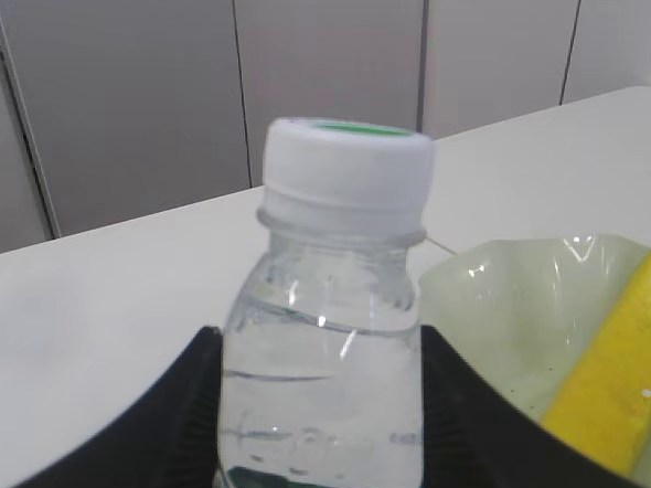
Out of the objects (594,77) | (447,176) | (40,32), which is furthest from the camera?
(594,77)

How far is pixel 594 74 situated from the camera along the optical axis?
0.90 m

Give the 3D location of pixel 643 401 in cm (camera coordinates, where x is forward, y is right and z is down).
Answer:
(23.9, 13.7, 6.7)

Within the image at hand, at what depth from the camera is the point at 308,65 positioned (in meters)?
1.10

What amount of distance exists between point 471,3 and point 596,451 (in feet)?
3.34

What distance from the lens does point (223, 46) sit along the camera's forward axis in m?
1.00

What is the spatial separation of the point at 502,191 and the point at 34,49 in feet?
2.32

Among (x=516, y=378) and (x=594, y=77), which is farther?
(x=594, y=77)

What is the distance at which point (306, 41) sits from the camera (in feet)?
3.51

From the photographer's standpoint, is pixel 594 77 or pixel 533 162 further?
pixel 594 77

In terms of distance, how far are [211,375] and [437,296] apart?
205mm

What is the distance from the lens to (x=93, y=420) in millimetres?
275

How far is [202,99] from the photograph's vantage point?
1.01 metres

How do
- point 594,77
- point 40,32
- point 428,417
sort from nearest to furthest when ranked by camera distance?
point 428,417 → point 40,32 → point 594,77

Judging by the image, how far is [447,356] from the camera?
0.331ft

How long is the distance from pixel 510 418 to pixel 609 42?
0.96 m

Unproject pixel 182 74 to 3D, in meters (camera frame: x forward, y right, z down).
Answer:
(0.968, -0.258, -0.306)

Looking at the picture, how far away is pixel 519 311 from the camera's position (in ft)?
1.01

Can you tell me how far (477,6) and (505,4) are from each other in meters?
0.07

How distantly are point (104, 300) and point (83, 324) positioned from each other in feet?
0.08

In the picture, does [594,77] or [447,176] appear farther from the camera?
[594,77]

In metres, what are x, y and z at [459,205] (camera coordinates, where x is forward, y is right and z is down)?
(0.498, 0.123, -0.035)

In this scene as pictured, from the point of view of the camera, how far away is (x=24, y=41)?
0.79 meters
